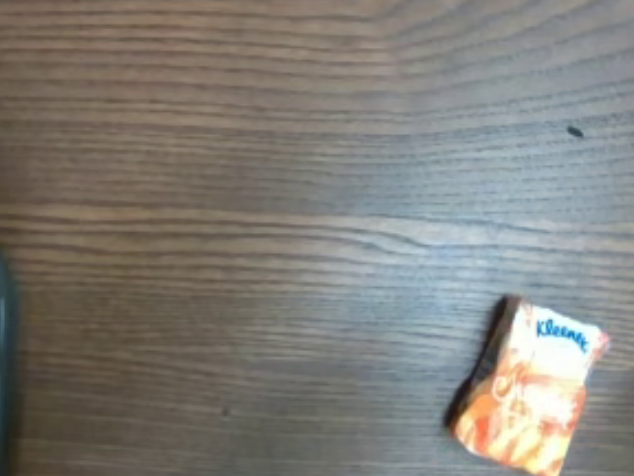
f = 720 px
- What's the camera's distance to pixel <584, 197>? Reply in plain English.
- The photo places pixel <584, 197> at a depth of 13.8 inches.
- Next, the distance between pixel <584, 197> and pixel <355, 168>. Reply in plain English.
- Measured point to point, pixel <584, 197> and pixel <355, 168> are 4.5 inches apart.
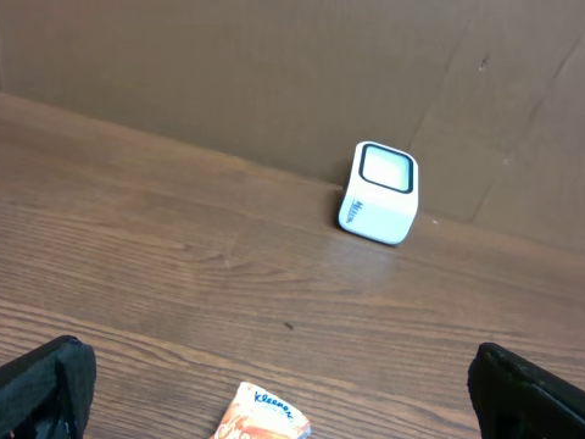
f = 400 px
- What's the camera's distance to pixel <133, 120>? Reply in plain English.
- The photo places pixel <133, 120> at a depth of 24.6 inches.
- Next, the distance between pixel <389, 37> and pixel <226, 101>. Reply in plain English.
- Measured point to point, pixel <389, 37> and pixel <226, 101> are 9.8 inches apart.
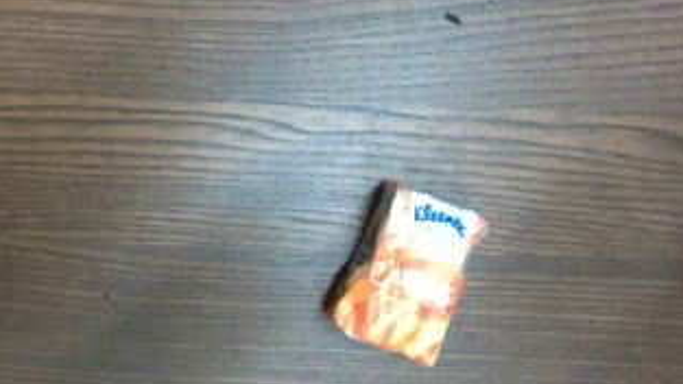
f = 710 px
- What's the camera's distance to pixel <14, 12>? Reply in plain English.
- The photo places pixel <14, 12> at a depth of 12.8 inches.
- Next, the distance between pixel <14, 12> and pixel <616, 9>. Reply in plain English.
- Measured point to point, pixel <14, 12> and pixel <616, 9> are 11.9 inches apart.
